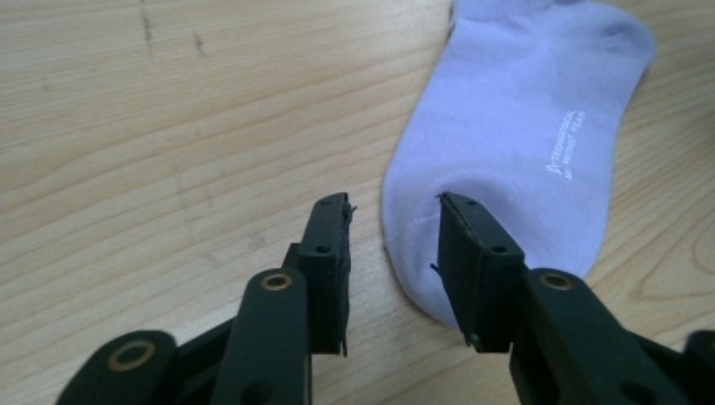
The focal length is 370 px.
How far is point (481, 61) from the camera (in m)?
0.167
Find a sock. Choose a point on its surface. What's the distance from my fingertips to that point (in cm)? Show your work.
Where the fingertips would meet: at (388, 227), depth: about 11.4 cm
Sock: at (508, 140), depth: about 14.9 cm
Ahead = object depth - fingertip depth = 14.9 - 11.4 = 3.5 cm
Right of the fingertips: about 5.2 cm
Down from the fingertips: about -3.3 cm
Straight-line distance = sqrt(ahead^2 + right^2 + down^2) = sqrt(3.5^2 + 5.2^2 + (-3.3)^2) = 7.1 cm
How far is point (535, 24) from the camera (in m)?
0.180
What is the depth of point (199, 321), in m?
0.116
